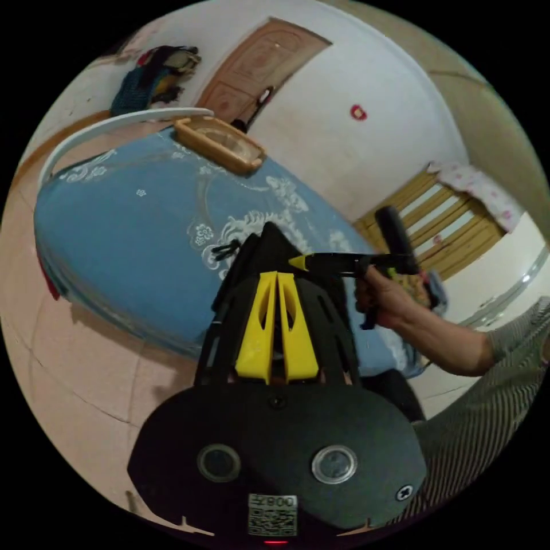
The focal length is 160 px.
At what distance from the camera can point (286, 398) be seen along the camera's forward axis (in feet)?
0.159

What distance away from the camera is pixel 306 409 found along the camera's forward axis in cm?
4.5

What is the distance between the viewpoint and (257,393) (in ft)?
0.164

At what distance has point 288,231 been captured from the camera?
2.129 feet
